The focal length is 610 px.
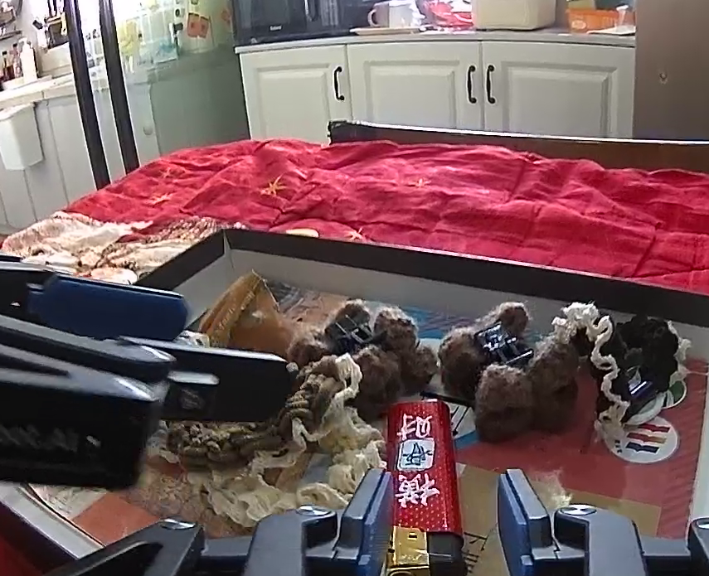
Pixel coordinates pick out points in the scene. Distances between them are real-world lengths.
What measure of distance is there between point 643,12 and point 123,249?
1.121 meters

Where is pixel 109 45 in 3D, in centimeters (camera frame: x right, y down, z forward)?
(-78.7, -75.7, 173.0)

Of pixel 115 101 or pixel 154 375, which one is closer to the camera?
pixel 154 375

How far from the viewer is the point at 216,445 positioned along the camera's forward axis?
8.02 inches

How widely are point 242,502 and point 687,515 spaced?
0.497ft

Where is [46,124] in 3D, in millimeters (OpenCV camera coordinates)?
(-1461, -771, 2573)

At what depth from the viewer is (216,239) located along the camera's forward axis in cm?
36.8

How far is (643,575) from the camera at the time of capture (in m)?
0.067

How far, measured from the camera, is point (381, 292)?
32.6 centimetres

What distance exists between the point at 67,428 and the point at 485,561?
0.446 ft

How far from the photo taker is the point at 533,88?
5.358 ft

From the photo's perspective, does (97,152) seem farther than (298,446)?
Yes

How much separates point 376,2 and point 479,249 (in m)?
1.862

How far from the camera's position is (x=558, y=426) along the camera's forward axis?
8.82 inches

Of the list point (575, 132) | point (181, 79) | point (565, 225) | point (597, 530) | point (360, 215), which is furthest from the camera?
point (181, 79)

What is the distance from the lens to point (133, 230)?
50.9cm

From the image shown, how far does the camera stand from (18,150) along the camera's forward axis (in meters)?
2.605

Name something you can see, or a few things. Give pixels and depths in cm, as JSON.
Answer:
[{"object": "red lighter", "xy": [426, 474], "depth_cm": 20.3}, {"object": "quilt", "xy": [617, 225], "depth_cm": 39.1}]
